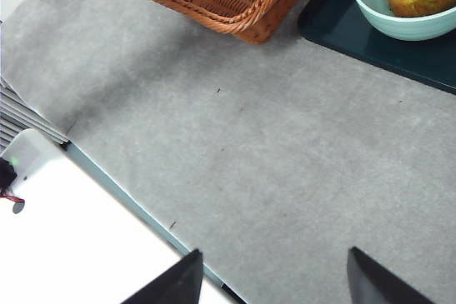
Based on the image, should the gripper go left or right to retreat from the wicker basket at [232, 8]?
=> right
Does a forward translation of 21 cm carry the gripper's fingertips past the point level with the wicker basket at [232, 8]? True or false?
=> false
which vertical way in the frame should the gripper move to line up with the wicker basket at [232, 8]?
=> up
